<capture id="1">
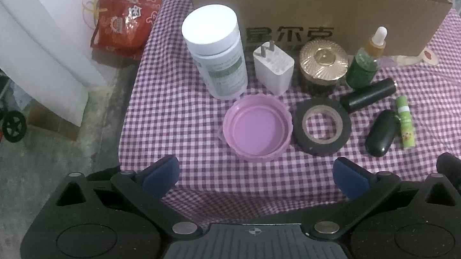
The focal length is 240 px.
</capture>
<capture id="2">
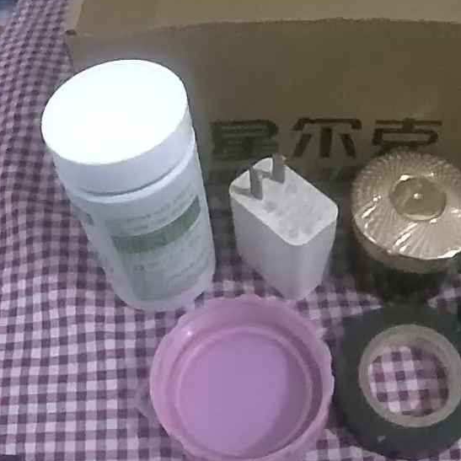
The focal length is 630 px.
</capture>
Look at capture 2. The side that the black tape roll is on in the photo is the right.
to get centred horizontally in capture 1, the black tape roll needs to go left.
